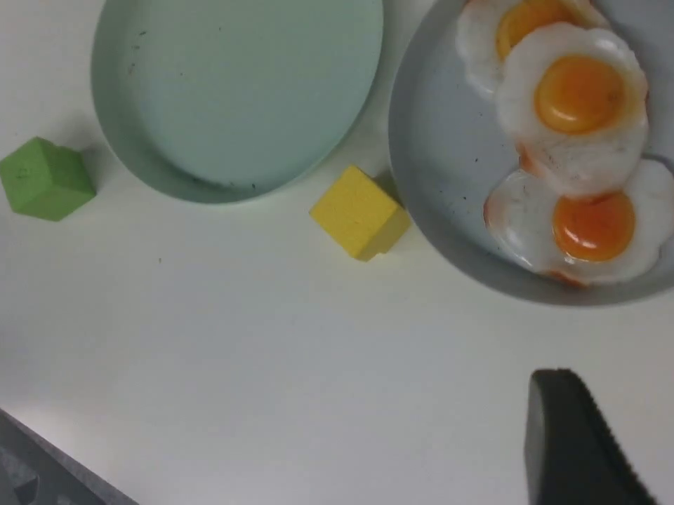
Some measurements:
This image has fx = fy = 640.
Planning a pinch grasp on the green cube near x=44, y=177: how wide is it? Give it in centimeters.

5.0 centimeters

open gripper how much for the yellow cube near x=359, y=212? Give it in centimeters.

4.6 centimeters

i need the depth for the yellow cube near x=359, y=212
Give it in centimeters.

31.7 centimeters

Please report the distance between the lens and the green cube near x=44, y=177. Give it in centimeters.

37.5 centimeters

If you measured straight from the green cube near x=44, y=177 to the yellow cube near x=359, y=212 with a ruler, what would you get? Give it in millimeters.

196 millimeters

